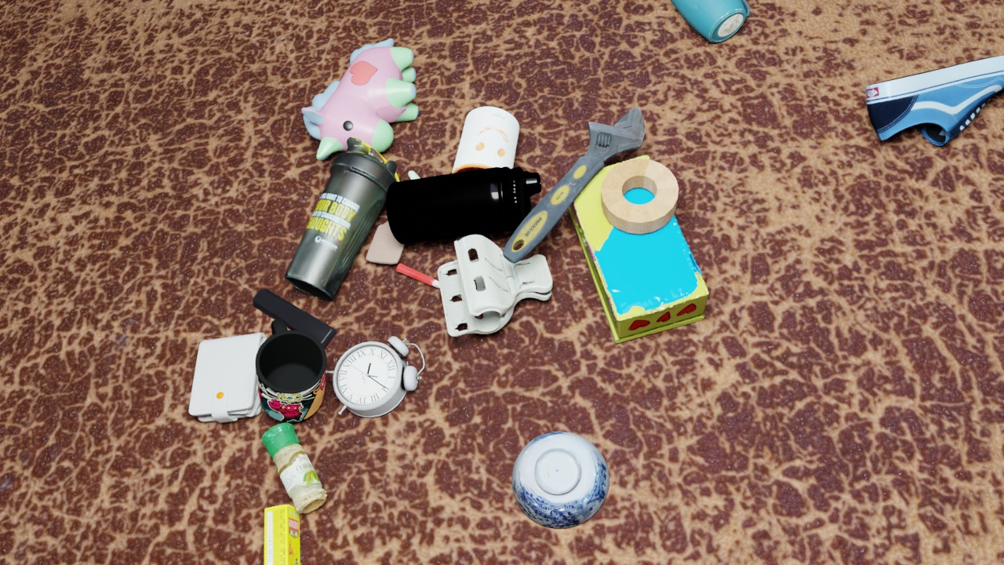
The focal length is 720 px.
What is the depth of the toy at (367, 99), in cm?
109.7
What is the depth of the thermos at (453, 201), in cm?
95.9
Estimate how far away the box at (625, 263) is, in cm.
92.5
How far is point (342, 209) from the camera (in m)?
0.959
